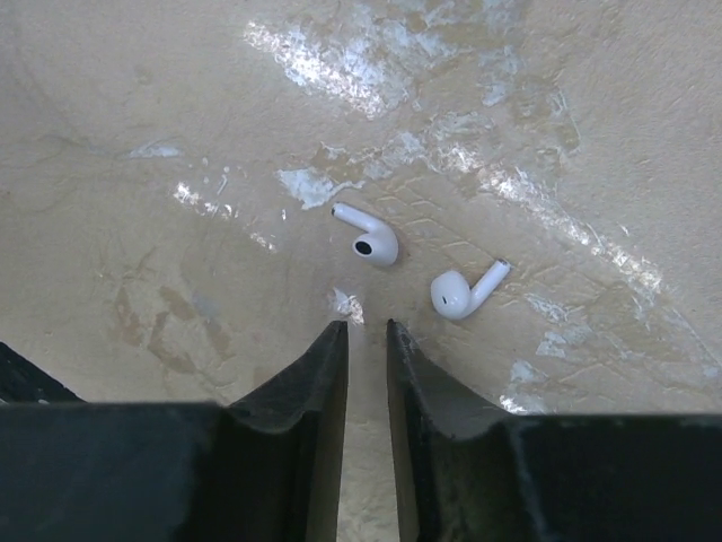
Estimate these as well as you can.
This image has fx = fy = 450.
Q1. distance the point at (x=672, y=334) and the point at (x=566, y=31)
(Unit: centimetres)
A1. 11.7cm

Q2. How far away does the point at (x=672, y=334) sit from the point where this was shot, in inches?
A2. 6.4in

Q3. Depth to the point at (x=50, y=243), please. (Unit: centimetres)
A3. 20.0cm

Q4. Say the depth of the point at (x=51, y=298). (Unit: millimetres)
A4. 203mm

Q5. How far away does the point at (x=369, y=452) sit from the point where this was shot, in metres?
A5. 0.187m

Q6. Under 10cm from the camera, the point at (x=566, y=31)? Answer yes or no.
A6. no

